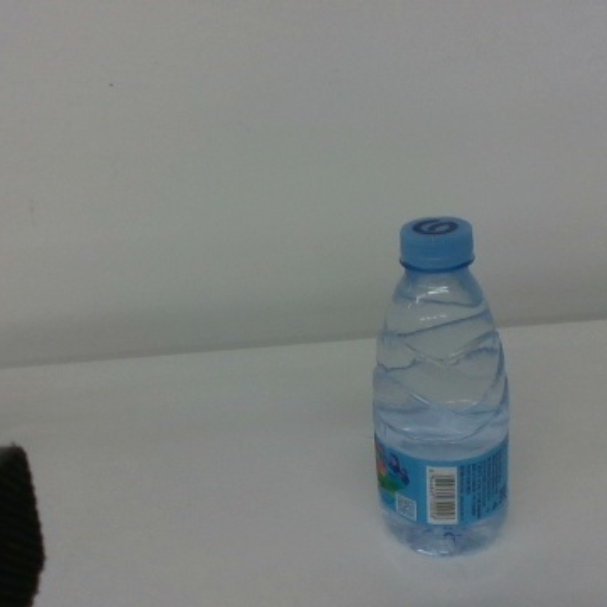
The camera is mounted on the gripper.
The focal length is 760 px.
Which is shorter in length in real life, the bottle at 440,407 or the blue cap at 434,236? -> the blue cap
The bottle at 440,407 won't move. To reach it, does the blue cap at 434,236 go up or down in the image? -> down
Does the blue cap at 434,236 have to move left or right to be centred horizontally in the picture? -> left
